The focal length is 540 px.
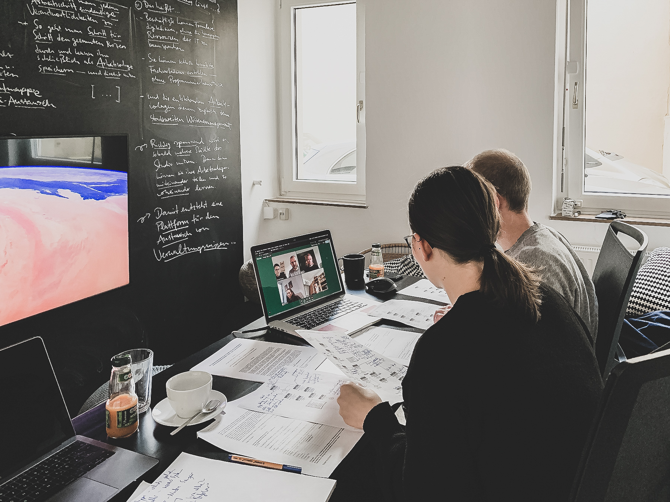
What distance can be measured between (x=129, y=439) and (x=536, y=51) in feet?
9.61

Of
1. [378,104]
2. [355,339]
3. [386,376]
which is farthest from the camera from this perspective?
[378,104]

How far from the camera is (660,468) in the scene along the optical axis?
0.73 m

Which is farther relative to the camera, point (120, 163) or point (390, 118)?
point (390, 118)

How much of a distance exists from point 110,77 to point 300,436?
6.72 ft

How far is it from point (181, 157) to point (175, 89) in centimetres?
36

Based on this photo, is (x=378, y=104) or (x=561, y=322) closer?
(x=561, y=322)

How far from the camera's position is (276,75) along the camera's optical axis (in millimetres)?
4039

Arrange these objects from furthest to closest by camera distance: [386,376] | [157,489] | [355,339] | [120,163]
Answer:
1. [120,163]
2. [355,339]
3. [386,376]
4. [157,489]

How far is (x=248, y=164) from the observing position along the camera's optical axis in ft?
12.4

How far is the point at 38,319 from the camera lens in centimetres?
221

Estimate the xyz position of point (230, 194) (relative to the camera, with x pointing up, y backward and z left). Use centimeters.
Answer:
(37, -353, 68)

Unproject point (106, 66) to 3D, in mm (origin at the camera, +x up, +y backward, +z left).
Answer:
(850, -2494, 1048)

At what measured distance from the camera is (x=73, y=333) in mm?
2398

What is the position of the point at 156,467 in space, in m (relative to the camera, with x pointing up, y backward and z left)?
(-0.42, -1.06, 0.35)

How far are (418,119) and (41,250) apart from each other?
7.58 ft

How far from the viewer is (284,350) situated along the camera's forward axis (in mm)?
1630

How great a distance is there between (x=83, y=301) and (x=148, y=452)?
1380 millimetres

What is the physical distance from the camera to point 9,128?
206cm

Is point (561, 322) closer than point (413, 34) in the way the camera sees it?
Yes

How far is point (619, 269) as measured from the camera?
5.51 ft

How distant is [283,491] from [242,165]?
9.67 feet

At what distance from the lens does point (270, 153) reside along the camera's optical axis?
4.05m
